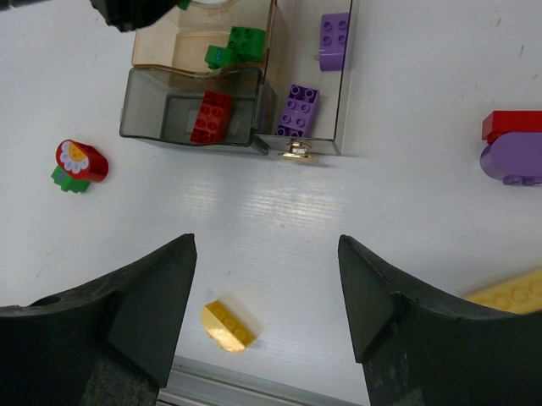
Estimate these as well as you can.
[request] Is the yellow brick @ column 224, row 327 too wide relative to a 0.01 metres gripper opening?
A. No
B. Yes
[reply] B.
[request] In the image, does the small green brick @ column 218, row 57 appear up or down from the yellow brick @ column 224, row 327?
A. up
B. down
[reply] A.
